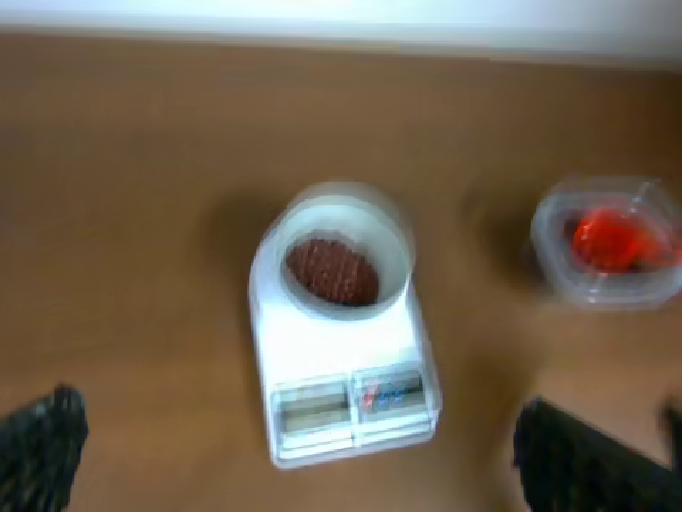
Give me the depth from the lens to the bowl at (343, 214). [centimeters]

43 cm.

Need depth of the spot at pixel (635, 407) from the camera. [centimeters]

50 cm.

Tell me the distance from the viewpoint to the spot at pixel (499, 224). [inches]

22 in.

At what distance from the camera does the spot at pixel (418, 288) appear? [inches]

20 in.

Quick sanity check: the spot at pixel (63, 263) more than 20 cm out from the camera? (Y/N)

Y.

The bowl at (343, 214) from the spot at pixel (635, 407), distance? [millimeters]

371 mm.

